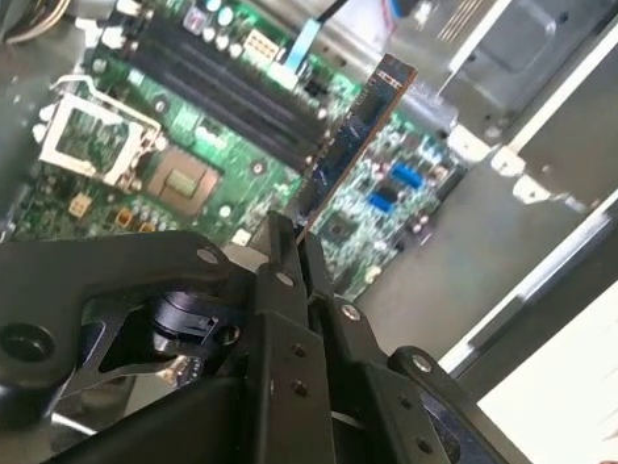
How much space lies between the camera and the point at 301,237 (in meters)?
0.153

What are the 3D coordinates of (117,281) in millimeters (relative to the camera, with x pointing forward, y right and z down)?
(87, -33, 9)

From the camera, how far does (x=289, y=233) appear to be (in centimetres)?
15.1

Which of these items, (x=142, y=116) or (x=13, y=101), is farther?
(x=142, y=116)

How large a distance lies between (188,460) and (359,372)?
4.0 centimetres

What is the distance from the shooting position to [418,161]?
357 mm

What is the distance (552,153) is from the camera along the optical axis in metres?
0.300

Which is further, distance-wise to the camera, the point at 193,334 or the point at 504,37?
the point at 504,37

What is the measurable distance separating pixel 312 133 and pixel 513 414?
0.348m

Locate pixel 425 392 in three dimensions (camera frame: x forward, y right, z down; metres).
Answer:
(0.108, 0.024, 0.033)

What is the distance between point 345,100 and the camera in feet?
1.115

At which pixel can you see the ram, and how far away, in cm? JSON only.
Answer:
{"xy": [362, 132], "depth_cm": 14.7}

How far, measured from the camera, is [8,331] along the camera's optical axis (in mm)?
67

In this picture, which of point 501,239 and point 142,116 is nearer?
point 501,239

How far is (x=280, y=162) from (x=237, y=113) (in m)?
0.042

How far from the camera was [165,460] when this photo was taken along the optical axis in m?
0.064

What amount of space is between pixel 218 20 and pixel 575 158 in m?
0.210

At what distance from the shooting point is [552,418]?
50.8cm
